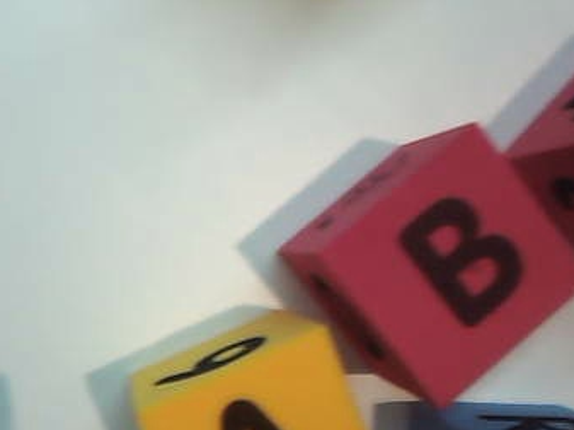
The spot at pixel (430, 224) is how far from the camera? Roughly 19.2 centimetres.
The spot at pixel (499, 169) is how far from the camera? Roughly 19.6 centimetres.
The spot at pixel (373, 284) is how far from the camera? Roughly 18.8 centimetres.
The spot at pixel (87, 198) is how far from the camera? Roughly 22.3 centimetres.
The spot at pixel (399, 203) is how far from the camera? Roughly 19.0 centimetres.
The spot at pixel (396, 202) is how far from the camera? Roughly 19.0 centimetres.
